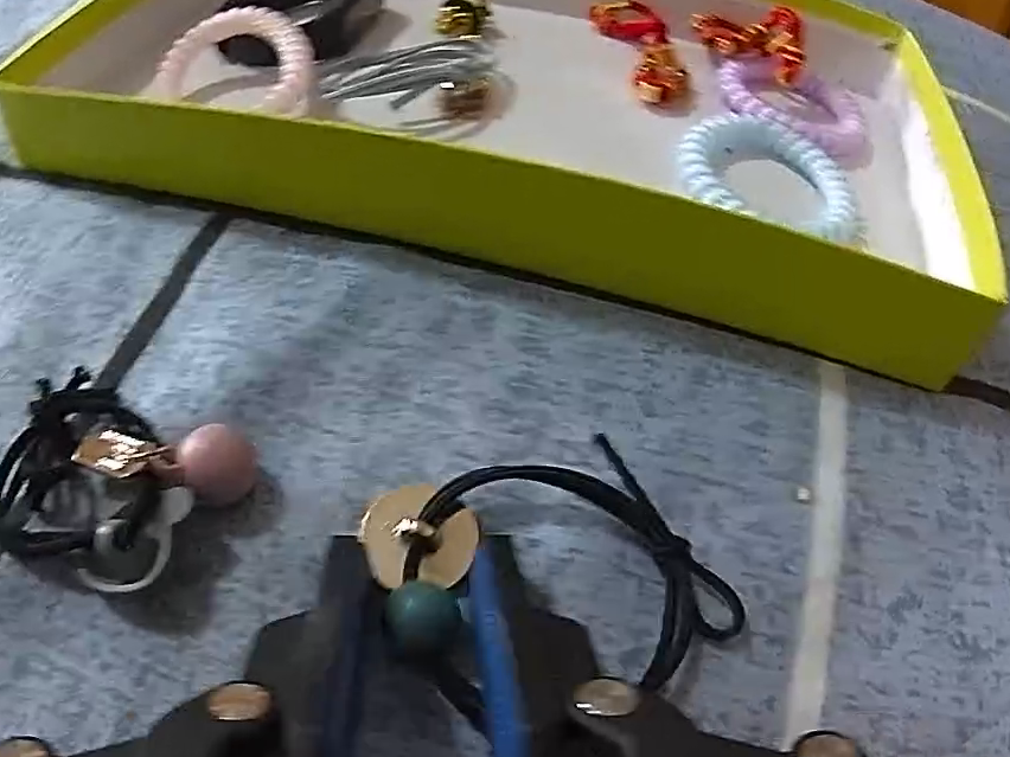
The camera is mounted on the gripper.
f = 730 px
How broad is the pink bead near (217, 462)?
Answer: Approx. 1.6 centimeters
Is the lime-green box nearer to the camera than the green bead near (421, 611), or the other way round?
Answer: The green bead
Please report the distance between the lens and the blue bedspread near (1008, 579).
Answer: Approx. 11.2 centimeters
Need depth of the pink bead near (217, 462) from the camera.
Answer: Approx. 12.9 centimeters
